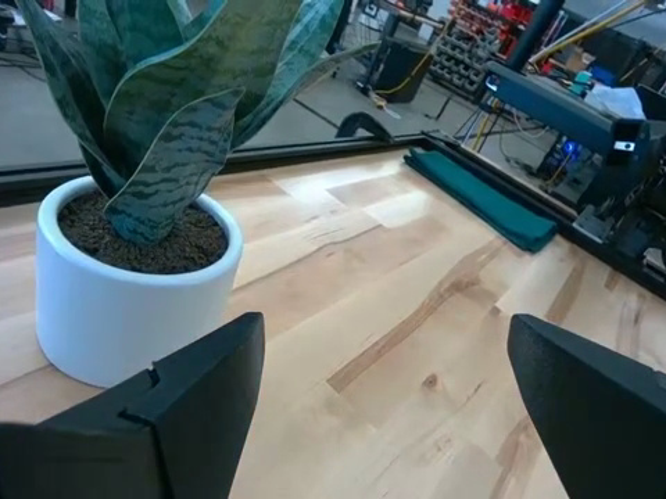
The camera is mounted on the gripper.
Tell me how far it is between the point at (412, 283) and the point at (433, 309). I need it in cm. 3.5
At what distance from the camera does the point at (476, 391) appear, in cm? 33.0
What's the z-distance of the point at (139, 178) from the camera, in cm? 18.7
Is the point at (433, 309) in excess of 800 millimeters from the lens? No.
